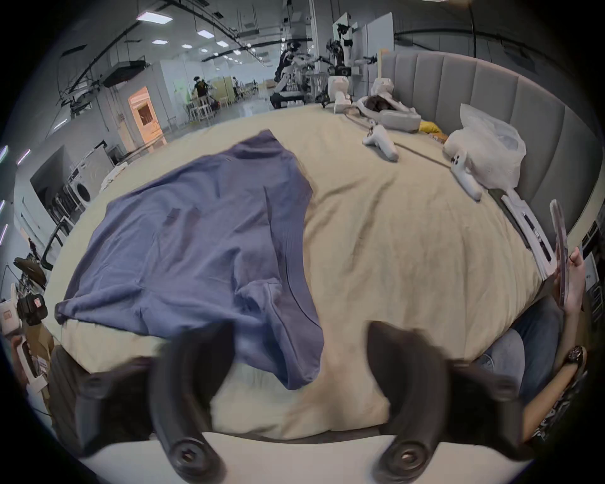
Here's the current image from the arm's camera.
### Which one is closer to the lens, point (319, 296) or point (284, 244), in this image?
Looks like point (319, 296).

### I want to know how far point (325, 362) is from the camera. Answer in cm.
Roughly 12.8 centimeters from the viewpoint.

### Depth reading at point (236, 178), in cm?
It's 28.7 centimeters away.

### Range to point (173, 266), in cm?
About 18.4 centimeters.

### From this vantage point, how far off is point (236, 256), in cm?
That's 21.1 centimeters.

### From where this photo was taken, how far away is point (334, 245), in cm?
I'd say 20.3 centimeters.

